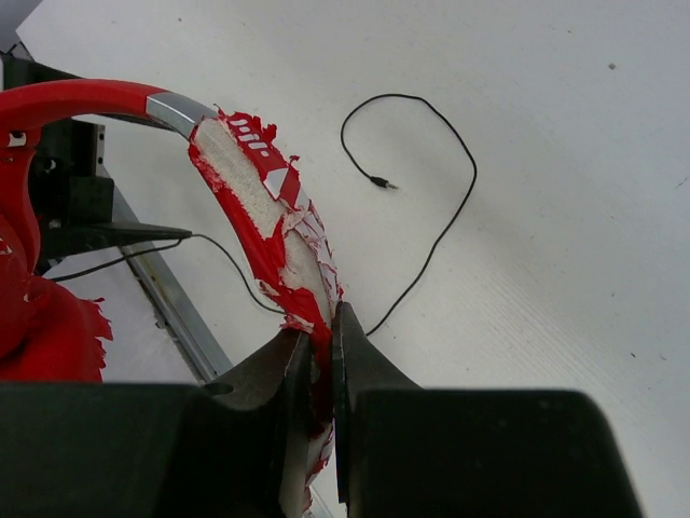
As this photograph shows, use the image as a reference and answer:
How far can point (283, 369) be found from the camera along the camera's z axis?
0.09 m

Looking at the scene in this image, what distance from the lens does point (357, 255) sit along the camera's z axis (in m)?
0.44

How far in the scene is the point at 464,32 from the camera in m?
0.45

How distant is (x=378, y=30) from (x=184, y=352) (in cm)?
42.5

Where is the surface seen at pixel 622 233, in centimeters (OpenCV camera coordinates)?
(24.4, -2.8, 36.8)

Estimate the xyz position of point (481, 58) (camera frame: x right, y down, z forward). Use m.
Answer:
(0.141, -0.214, 0.435)

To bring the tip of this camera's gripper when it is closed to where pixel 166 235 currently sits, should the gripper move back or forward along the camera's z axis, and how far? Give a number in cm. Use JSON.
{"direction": "forward", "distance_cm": 20.4}

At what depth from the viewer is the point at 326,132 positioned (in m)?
0.47

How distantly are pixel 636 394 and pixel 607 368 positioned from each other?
0.092ft

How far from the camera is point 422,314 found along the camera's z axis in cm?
40.6

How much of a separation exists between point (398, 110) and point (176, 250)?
0.30m

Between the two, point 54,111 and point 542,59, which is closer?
point 54,111

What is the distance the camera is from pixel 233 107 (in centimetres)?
51.8

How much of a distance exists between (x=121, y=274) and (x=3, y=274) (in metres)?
0.42

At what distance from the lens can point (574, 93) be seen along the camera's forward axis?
15.81 inches

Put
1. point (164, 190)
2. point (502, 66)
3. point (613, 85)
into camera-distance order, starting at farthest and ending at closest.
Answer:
point (164, 190), point (502, 66), point (613, 85)

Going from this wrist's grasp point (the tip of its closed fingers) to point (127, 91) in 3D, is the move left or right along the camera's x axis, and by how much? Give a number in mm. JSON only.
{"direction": "left", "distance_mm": 51}

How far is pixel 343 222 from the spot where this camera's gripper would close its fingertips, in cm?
30.4

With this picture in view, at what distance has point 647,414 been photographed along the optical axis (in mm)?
338

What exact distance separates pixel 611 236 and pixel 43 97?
1.341 feet

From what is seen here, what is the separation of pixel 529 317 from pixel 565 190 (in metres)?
0.12

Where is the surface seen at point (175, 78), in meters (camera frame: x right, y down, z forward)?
(-0.226, -0.248, 0.555)

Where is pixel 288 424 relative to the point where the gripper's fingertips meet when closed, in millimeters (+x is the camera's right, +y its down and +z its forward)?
(-4, 14, -69)

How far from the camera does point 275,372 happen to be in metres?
0.09

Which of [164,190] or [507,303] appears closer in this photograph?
[507,303]

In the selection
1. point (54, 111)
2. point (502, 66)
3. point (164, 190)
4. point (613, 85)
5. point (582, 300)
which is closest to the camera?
point (54, 111)

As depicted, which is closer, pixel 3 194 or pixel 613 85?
pixel 3 194
